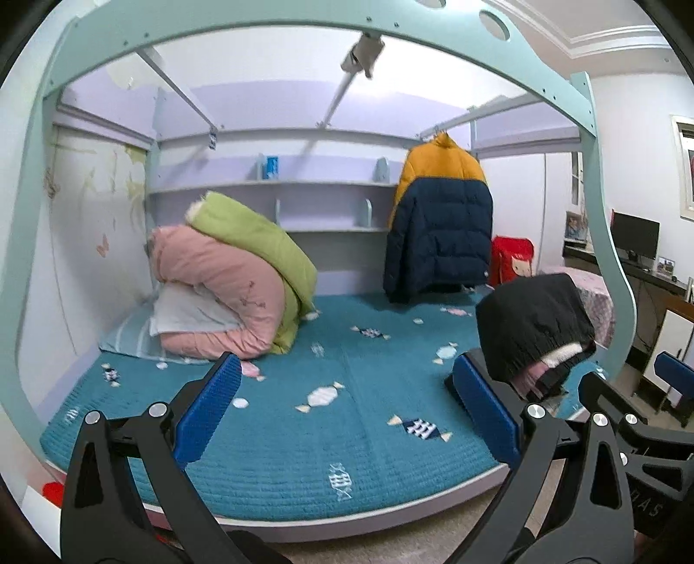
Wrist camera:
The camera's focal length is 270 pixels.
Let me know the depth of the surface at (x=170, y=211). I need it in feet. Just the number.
4.1

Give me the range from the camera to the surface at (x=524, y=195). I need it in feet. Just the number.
4.9

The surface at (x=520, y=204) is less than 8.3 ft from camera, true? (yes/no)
Yes.

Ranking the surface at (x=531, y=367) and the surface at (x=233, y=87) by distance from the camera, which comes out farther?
surface at (x=233, y=87)

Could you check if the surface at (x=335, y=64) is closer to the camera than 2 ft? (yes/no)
No.

